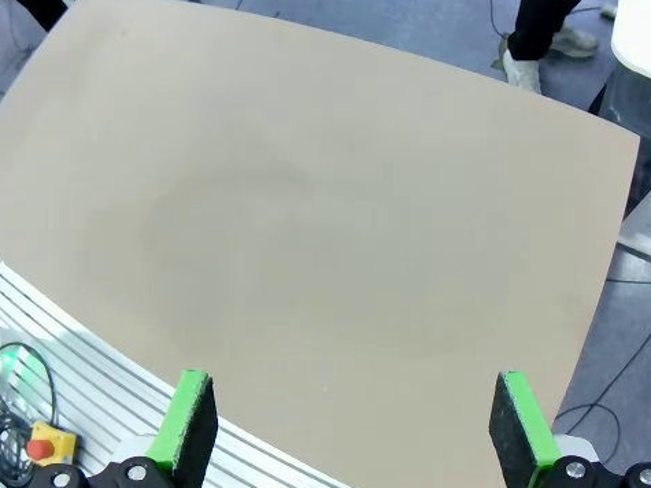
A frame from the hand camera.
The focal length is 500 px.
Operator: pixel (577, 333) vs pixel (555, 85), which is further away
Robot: pixel (555, 85)
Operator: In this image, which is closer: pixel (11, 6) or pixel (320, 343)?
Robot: pixel (320, 343)
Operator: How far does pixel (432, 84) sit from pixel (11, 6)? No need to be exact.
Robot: 3233 mm
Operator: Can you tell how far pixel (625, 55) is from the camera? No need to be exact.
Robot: 668 mm
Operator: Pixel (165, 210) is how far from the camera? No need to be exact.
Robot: 728 mm
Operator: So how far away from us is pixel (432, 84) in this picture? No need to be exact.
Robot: 708 mm
